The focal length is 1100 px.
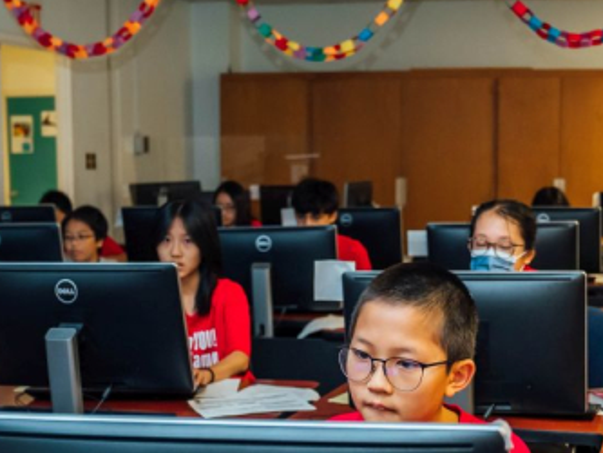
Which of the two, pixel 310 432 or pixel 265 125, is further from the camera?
pixel 265 125

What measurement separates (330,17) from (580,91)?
2.46 m

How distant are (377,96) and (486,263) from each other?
6.31 metres

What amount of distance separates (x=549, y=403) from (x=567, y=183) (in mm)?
7021

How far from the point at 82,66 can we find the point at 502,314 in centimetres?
631

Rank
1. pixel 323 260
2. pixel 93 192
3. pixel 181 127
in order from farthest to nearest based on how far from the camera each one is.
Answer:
pixel 181 127 > pixel 93 192 > pixel 323 260

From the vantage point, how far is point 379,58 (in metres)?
10.3

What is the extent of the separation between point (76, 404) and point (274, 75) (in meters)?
7.57

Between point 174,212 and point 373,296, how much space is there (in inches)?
79.4

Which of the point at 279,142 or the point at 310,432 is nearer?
the point at 310,432

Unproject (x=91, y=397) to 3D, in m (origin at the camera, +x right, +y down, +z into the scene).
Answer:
(-0.54, 0.44, 2.88)

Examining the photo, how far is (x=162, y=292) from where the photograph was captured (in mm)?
2666

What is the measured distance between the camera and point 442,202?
9.76m

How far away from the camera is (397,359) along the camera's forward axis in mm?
1665

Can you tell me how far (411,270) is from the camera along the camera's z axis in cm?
181

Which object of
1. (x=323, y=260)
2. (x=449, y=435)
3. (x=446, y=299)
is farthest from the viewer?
(x=323, y=260)

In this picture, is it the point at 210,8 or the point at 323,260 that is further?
the point at 210,8

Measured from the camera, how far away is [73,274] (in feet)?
8.87

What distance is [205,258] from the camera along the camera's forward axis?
12.1 feet

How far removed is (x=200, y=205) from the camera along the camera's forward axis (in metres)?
3.74

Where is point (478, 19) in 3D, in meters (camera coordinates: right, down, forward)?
(1.61, -1.86, 10.01)

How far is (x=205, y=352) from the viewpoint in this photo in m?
3.62

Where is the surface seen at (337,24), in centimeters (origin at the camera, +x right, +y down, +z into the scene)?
(35, -185, 1042)
